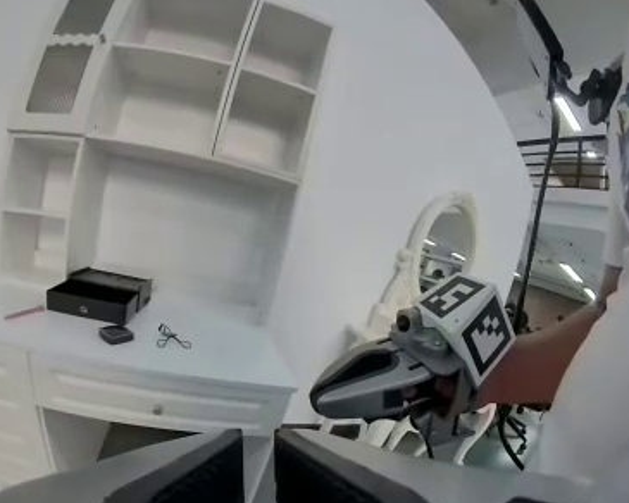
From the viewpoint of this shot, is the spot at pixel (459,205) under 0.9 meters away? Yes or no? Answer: no
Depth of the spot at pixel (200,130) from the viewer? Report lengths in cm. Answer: 92.8
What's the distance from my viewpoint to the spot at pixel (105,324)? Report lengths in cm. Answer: 50.2
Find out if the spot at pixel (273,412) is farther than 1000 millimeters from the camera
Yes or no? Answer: no
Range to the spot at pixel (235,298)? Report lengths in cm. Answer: 103.4
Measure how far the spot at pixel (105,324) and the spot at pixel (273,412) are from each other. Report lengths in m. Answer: 0.479
